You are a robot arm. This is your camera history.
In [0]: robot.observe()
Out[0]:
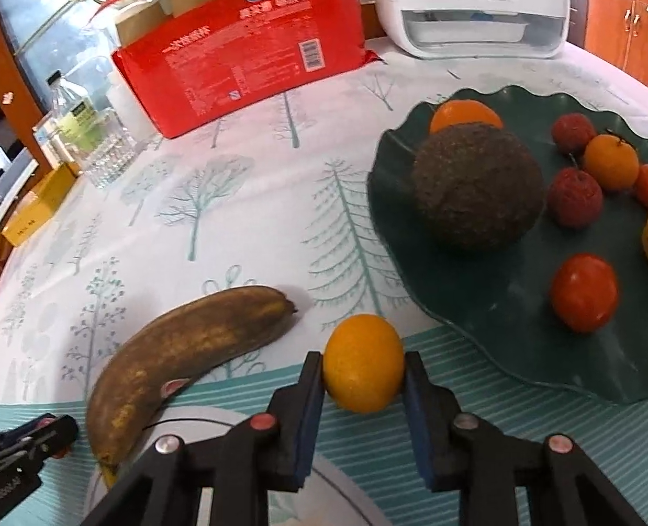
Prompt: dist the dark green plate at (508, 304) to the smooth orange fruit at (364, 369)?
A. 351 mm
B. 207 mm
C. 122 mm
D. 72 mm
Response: D

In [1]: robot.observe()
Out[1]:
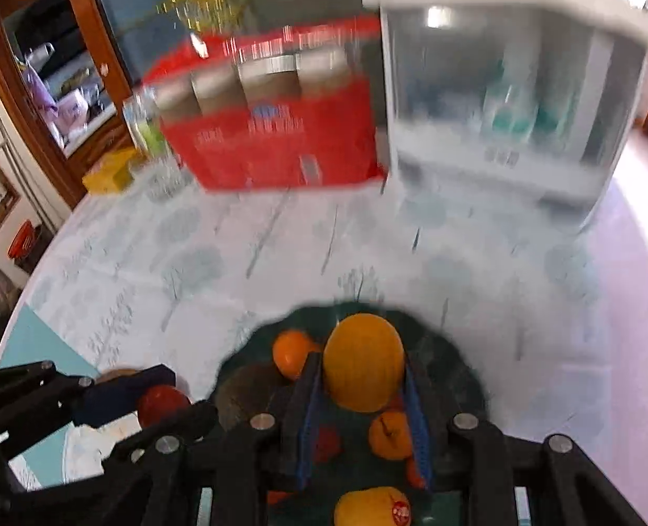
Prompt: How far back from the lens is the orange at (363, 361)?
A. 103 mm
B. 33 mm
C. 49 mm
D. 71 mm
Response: A

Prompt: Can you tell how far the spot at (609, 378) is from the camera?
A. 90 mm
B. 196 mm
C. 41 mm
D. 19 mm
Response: B

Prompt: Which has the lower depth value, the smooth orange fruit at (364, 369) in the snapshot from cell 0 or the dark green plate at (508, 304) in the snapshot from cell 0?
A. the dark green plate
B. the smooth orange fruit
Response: B

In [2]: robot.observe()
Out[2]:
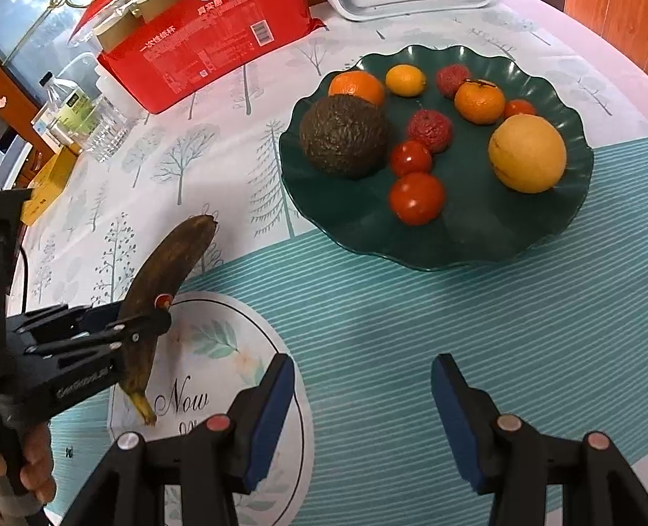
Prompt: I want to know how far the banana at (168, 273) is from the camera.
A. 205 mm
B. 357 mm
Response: A

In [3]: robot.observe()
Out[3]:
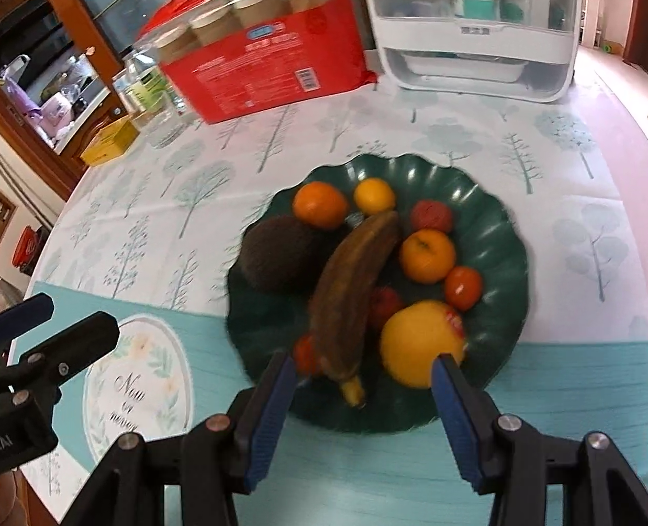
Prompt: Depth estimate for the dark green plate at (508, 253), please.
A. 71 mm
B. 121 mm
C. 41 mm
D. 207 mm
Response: D

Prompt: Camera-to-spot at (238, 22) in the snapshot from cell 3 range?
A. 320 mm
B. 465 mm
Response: A

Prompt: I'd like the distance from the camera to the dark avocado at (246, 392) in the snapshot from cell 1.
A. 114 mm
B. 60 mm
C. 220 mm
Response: C

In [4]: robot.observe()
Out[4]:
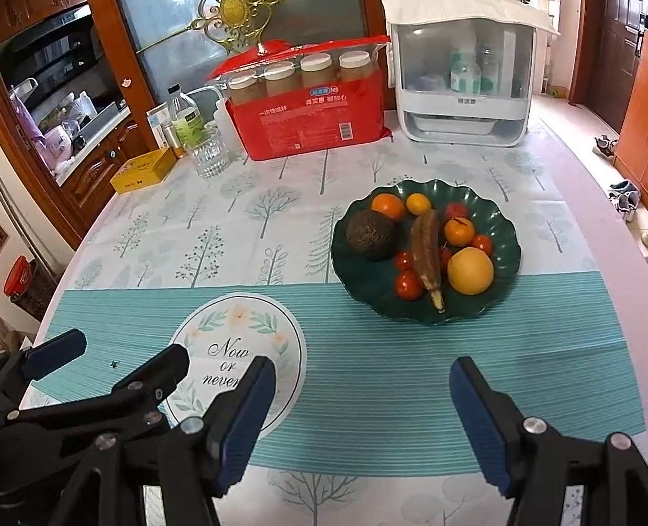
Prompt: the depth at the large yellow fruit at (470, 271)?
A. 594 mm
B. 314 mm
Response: B

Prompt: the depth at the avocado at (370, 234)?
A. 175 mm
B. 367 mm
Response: B

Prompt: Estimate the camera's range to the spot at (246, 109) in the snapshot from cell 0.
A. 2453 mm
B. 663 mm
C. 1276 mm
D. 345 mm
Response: D

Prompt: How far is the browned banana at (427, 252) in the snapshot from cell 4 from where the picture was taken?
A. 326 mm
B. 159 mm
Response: A

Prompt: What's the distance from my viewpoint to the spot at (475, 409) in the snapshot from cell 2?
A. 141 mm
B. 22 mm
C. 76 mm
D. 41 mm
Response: C

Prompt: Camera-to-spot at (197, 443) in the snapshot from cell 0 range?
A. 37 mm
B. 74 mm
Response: B

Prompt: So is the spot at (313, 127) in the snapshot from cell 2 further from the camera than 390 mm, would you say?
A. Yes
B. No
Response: B

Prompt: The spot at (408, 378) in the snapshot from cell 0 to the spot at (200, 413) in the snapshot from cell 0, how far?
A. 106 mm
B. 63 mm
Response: A

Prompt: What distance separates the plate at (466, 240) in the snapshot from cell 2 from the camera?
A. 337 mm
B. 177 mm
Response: B

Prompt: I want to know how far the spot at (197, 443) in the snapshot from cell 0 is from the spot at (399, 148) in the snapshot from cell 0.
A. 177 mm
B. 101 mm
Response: A

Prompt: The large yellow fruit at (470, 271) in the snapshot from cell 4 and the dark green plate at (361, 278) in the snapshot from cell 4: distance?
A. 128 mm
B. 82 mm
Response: A

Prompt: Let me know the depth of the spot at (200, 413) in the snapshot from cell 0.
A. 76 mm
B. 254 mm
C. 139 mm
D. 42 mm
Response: C

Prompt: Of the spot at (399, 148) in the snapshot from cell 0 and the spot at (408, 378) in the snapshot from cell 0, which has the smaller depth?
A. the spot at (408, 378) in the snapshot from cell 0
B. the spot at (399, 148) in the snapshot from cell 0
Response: A

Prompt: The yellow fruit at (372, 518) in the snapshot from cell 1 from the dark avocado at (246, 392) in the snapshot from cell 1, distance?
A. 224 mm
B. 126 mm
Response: B

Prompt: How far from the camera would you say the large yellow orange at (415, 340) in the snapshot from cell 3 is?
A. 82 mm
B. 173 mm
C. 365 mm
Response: B

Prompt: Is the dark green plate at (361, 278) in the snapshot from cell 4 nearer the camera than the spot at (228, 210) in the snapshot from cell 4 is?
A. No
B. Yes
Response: B

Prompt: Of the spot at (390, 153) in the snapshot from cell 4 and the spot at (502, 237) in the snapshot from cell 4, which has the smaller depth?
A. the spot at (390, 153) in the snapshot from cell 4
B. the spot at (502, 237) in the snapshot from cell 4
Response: B

